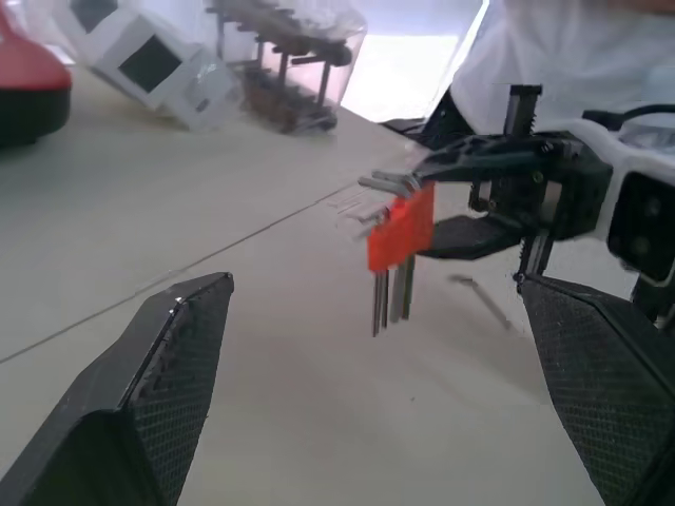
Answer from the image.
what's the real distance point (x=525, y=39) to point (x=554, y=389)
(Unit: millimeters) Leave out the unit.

724

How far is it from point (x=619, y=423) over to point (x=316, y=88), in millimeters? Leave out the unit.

559

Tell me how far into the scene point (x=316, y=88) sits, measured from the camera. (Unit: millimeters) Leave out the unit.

559

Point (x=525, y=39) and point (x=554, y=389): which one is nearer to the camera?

point (x=554, y=389)

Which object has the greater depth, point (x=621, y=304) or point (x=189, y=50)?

point (x=189, y=50)

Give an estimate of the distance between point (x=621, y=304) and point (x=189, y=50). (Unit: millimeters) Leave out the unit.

437

